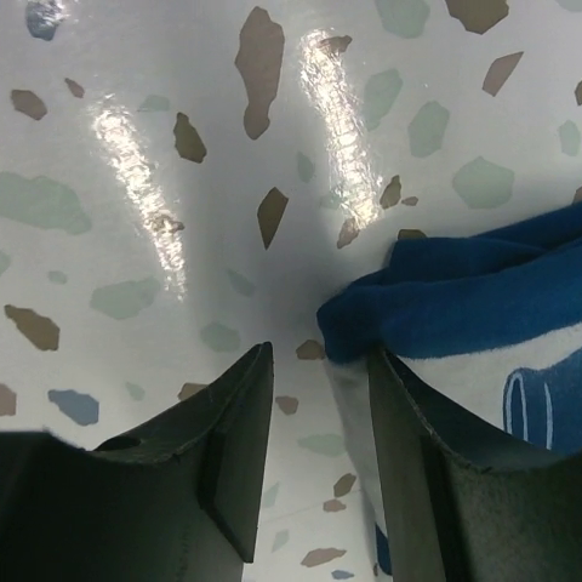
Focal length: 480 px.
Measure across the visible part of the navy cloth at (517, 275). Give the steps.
True span ≈ 3.7 cm
Edges: (505, 226), (534, 337)
Apparent span = √((534 - 505)² + (337 - 226)²) = 115 px
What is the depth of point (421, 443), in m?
0.08
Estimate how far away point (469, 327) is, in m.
0.14
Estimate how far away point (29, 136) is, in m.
0.12
